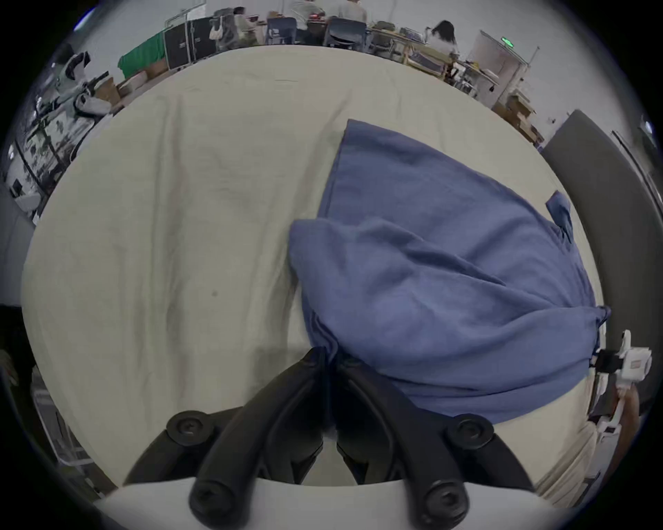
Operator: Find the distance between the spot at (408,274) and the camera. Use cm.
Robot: 14.5 centimeters
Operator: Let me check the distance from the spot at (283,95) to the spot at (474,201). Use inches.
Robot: 12.2 inches
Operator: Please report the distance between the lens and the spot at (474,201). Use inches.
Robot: 6.5 inches
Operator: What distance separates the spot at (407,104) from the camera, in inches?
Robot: 10.8 inches
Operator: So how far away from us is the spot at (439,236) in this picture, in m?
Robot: 0.160 meters
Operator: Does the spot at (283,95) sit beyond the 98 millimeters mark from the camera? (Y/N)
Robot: Y
